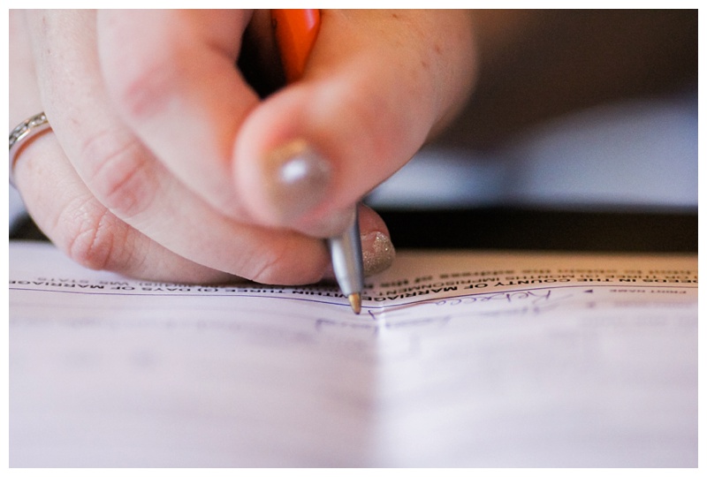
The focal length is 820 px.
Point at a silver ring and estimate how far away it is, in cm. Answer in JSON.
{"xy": [25, 136], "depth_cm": 17.4}
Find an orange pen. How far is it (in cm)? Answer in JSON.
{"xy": [294, 67], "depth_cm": 14.4}
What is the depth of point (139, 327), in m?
0.143
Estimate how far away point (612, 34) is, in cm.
22.9
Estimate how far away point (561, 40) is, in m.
0.231
